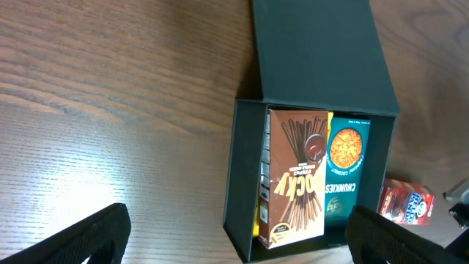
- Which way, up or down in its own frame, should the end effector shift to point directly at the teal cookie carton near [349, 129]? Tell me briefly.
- Move the gripper down.
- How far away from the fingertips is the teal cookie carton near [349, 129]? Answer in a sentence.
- Right now, the teal cookie carton near [349, 129] is 28.6 cm from the gripper tips.
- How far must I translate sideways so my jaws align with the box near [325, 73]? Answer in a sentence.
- Lining my fingers up with the box near [325, 73] takes a sideways move of 10.3 cm to the right.
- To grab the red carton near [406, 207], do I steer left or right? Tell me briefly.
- The red carton near [406, 207] lies to the gripper's right.
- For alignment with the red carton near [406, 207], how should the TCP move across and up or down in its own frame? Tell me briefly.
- You'd move 29.7 cm to the right and 22.7 cm down.
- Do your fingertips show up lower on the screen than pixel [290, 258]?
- No.
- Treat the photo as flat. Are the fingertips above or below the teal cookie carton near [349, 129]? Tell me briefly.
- The fingertips appear below the teal cookie carton near [349, 129] in the photo.
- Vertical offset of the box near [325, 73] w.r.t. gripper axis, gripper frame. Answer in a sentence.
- According to the wrist camera, the box near [325, 73] sits relative to the claw's center line at 1.2 cm up.
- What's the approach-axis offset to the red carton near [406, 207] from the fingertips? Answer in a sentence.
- Along where the gripper points, the separation between its tips and the red carton near [406, 207] is 24.1 cm.
